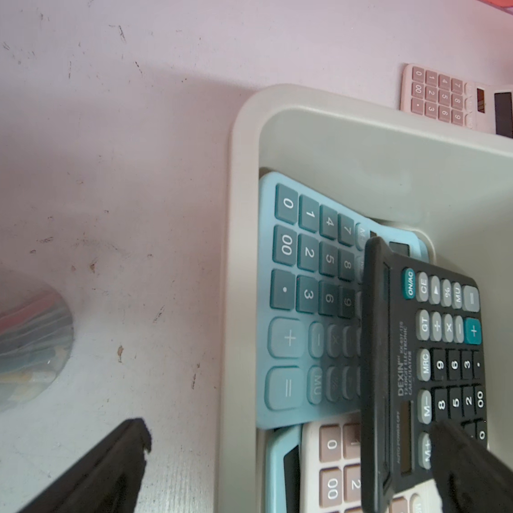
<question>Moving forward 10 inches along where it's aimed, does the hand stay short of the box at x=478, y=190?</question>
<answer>no</answer>
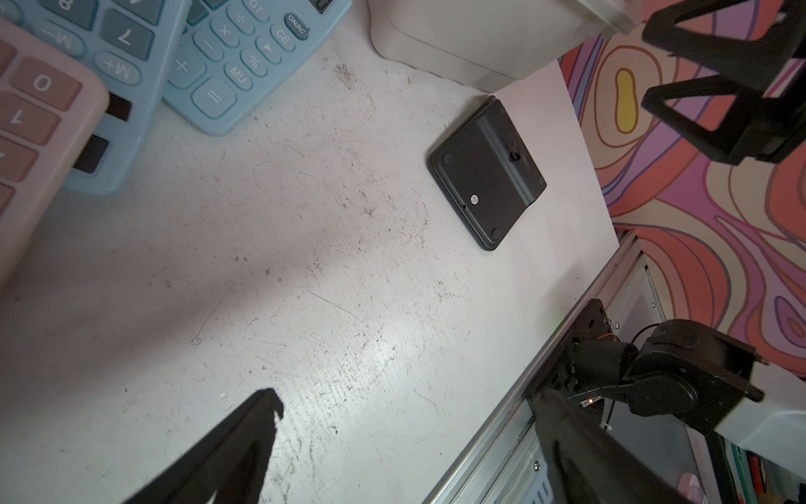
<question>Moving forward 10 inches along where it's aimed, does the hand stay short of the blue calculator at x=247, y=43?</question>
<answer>no</answer>
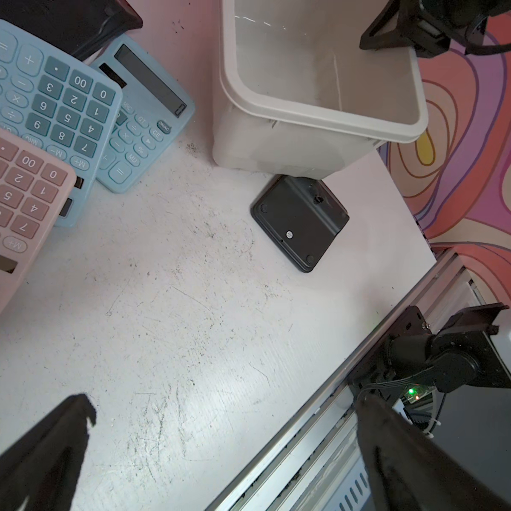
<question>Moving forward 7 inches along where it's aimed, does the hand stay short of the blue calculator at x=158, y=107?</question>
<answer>yes</answer>
